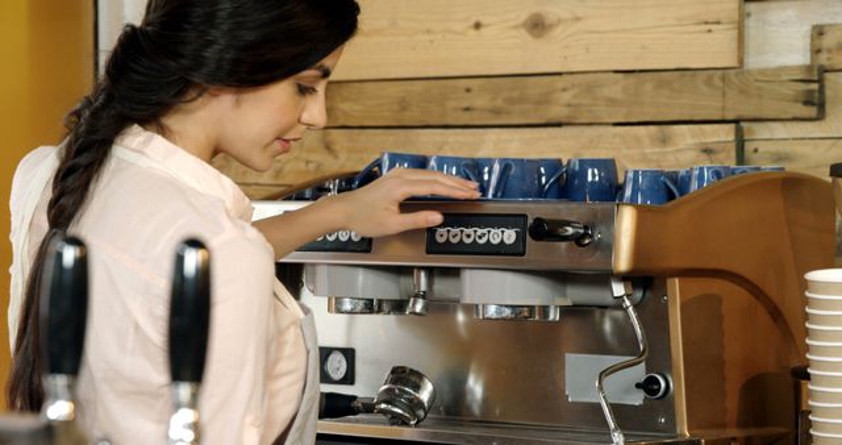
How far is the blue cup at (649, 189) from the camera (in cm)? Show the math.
Edge pixels: (620, 194), (680, 194)
Actual span ~ 8.3 cm
Span in the image = 680 - 620 = 60 px
Focal length ~ 1840 px
Distance from the camera = focal length * actual span / span in the image = 1840 * 8.3 / 60 = 254.5 cm
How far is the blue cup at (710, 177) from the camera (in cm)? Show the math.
Edge pixels: (688, 187), (732, 168)
Actual span ~ 6.5 cm
Span in the image = sqrt((732 - 688)**2 + (187 - 168)**2) = 48 px
Distance from the camera = focal length * actual span / span in the image = 1840 * 6.5 / 48 = 249.2 cm
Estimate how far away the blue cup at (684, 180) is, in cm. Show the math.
Edge pixels: (683, 169), (683, 194)
Actual span ~ 3.6 cm
Span in the image = 194 - 169 = 25 px
Distance from the camera = focal length * actual span / span in the image = 1840 * 3.6 / 25 = 265.0 cm
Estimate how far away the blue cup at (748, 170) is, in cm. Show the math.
Edge pixels: (731, 170), (761, 169)
Actual span ~ 4.2 cm
Span in the image = sqrt((761 - 731)**2 + (170 - 169)**2) = 30 px
Distance from the camera = focal length * actual span / span in the image = 1840 * 4.2 / 30 = 257.6 cm
